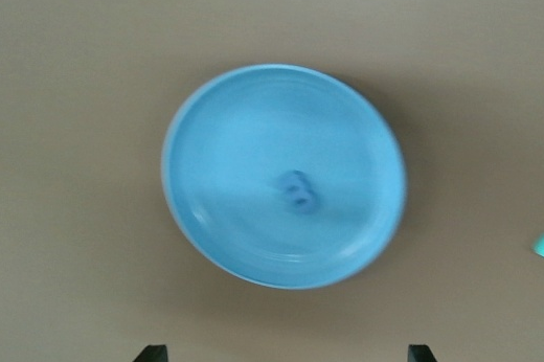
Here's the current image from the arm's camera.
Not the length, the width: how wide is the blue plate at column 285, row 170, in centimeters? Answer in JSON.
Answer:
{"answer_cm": 19.7}
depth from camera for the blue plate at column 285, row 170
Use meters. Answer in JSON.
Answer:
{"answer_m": 0.345}
